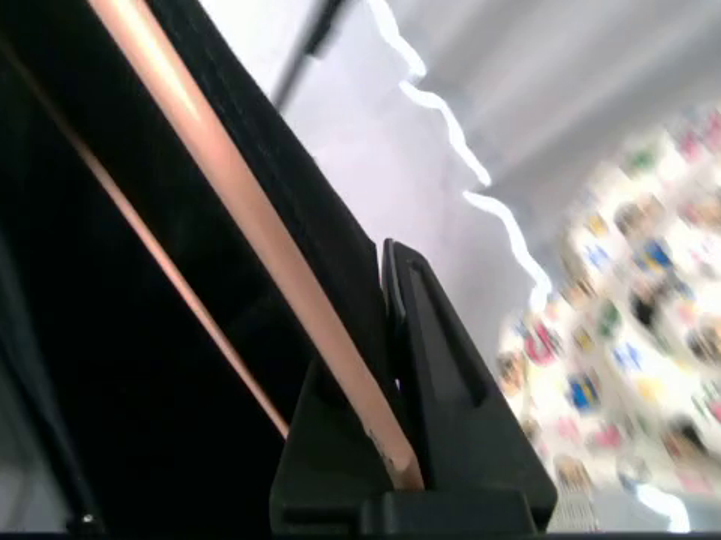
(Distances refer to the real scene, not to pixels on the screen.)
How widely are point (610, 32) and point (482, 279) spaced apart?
0.71 metres

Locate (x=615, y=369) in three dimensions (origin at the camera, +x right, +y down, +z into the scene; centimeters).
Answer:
(26.6, 10.4, 51.3)

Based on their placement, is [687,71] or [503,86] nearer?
[687,71]

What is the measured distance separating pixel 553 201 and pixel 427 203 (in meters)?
0.37

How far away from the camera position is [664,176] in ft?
1.90

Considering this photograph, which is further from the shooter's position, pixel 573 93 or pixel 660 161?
pixel 573 93

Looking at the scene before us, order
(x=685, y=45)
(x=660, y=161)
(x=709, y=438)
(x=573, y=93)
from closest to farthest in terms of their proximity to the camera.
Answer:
(x=709, y=438), (x=660, y=161), (x=685, y=45), (x=573, y=93)

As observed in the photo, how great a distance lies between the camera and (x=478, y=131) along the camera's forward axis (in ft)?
5.11

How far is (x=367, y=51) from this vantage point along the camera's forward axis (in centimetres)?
156.6

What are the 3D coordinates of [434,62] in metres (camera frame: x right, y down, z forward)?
(0.238, -0.667, 1.550)

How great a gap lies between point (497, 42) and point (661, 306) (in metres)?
1.16

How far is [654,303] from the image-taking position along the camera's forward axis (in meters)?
0.49

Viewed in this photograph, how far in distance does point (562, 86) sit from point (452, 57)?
36.7 cm

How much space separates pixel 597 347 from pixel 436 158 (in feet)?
3.56

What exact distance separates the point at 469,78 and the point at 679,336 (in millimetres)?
1247

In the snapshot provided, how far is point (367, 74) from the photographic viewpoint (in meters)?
1.53

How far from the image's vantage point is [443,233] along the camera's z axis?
4.776 feet

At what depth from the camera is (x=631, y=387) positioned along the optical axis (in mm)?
486

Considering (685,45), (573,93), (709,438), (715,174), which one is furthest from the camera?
(573,93)

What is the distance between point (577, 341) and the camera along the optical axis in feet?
1.96

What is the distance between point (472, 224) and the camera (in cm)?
151.6

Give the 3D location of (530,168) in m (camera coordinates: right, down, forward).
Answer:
(0.507, -0.303, 1.454)
